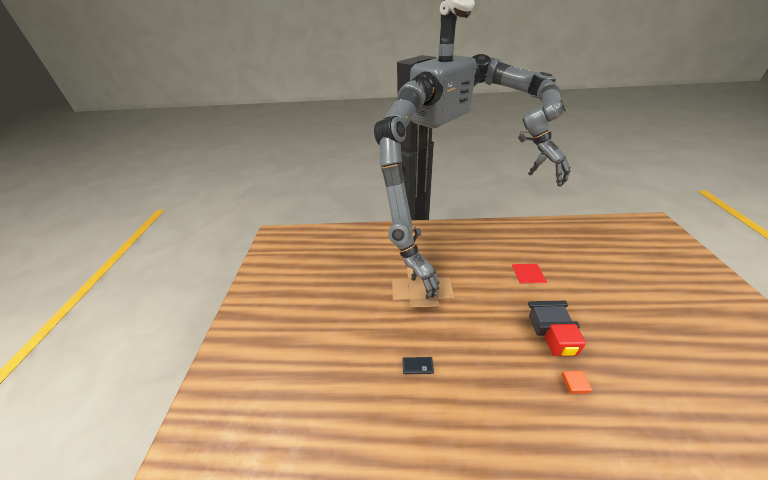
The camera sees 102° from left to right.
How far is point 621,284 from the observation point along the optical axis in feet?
3.69

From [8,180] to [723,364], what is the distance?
20.585 ft

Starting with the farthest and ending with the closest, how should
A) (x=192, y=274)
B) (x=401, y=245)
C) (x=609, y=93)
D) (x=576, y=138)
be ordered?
(x=609, y=93) > (x=576, y=138) > (x=192, y=274) > (x=401, y=245)

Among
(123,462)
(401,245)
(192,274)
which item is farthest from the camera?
(192,274)

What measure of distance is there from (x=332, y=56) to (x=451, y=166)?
327.2 centimetres

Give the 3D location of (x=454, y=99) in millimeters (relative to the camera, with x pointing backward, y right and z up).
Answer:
(-1363, 309, 616)

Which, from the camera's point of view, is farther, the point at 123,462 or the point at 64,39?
the point at 64,39

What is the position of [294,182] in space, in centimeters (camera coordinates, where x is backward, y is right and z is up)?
(-339.7, -97.8, 62.8)

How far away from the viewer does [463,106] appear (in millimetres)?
1436

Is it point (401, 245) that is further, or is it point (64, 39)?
point (64, 39)

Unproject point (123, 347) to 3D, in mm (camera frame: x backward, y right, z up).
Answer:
(-1910, -1600, -660)

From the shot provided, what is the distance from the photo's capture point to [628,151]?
11.853ft

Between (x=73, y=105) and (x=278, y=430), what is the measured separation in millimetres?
7964

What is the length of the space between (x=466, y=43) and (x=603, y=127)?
2.52 m

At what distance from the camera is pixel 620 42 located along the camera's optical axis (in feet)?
16.72

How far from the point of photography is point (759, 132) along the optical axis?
384.9 centimetres

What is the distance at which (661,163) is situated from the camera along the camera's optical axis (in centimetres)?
336.4

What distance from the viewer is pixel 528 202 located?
9.547 feet

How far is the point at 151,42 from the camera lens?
5.11 m

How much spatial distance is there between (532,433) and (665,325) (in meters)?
0.61

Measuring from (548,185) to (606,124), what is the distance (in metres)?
2.07

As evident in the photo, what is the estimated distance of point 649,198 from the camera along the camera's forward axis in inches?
113.16
